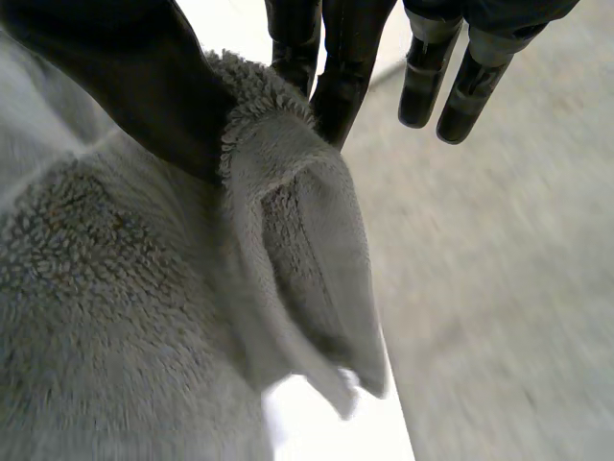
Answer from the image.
In this image, which is closer: the point at <323, 440> or the point at <418, 442>? -> The point at <323, 440>.
Report the depth value at the point at <579, 283>. Give it in centimeters. -> 49.4 centimeters.
I wonder if the point at <575, 222> is further away from the camera than the point at <583, 78>. -> No.
Looking at this photo, would you say the point at <553, 118> is nearer to the camera than the point at <566, 361>? -> No.
how far between the point at <575, 222> and the point at <418, 442>
Give it in centimeters. -> 37.8 centimeters.
